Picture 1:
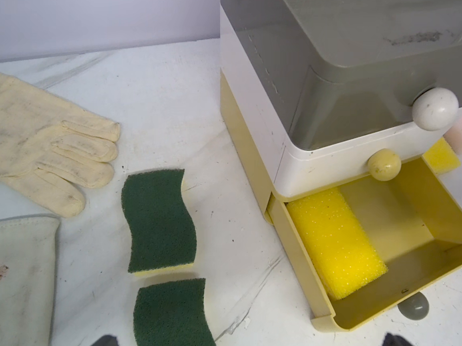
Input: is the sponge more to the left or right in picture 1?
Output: left
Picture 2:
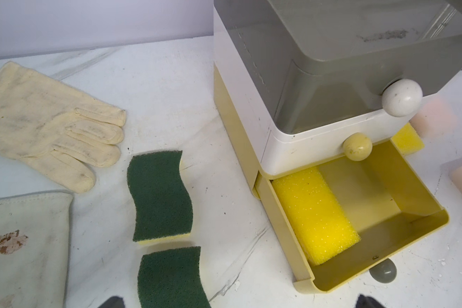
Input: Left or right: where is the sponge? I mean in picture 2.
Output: left
